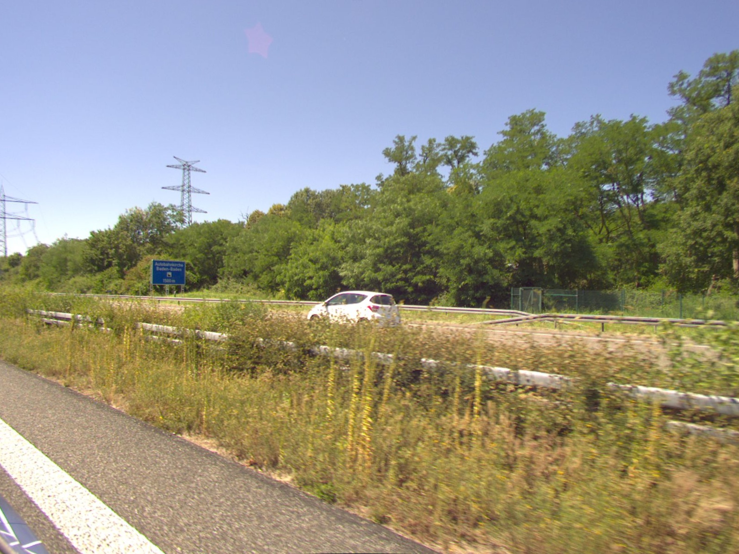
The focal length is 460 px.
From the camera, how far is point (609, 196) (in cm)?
4495

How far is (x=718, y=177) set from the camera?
1019 inches

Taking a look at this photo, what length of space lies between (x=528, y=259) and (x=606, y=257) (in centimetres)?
598

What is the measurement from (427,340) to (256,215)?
200 ft

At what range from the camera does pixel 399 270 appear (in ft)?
119

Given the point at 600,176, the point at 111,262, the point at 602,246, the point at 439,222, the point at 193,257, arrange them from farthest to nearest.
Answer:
the point at 111,262, the point at 193,257, the point at 600,176, the point at 439,222, the point at 602,246

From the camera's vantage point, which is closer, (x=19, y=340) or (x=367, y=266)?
(x=19, y=340)

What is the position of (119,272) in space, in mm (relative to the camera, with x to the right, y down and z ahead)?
(-34883, -608, 63502)

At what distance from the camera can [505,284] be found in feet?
108

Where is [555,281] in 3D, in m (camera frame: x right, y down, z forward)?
(13.54, 0.34, 33.88)

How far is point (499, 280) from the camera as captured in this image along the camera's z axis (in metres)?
36.6

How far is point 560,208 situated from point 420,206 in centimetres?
1050

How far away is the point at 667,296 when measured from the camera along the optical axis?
3704 cm

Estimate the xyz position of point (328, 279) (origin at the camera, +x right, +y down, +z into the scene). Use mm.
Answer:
(-3715, 214, 41387)

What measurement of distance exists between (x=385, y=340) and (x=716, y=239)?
2291 cm

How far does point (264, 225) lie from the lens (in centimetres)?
6062

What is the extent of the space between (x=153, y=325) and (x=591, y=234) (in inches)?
1315

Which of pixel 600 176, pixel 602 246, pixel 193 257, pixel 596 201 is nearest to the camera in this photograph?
pixel 602 246

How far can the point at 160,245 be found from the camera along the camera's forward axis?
220 feet

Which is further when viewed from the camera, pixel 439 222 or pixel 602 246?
pixel 439 222

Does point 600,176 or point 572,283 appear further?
point 600,176

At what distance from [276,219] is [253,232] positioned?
3.50 meters

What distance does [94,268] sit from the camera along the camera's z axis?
72195 mm
